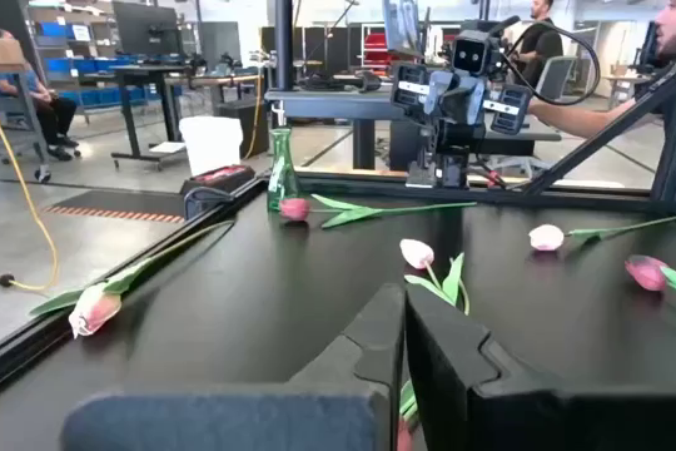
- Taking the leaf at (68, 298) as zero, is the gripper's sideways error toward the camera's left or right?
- Right
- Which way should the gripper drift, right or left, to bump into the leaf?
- Left
